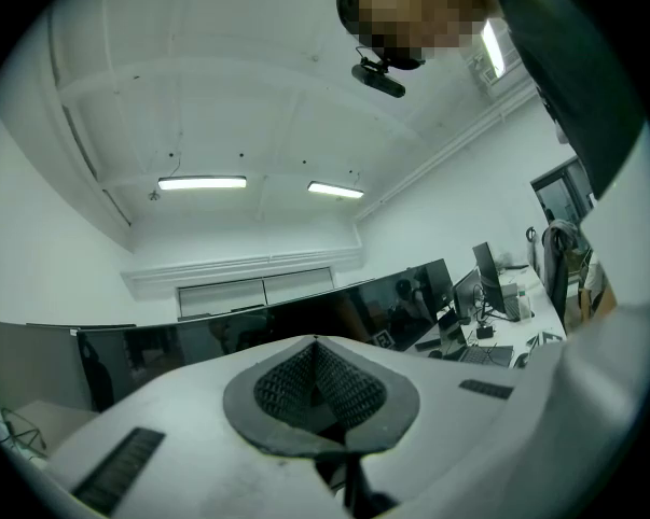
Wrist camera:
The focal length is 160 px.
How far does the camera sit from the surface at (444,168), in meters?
2.607 meters.
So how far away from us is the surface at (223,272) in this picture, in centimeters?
284.1 centimeters.
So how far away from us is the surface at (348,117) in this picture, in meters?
2.042 meters.
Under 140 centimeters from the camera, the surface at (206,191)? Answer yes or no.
No.
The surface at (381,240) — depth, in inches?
162.2 inches.
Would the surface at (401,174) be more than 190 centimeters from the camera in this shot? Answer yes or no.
Yes.
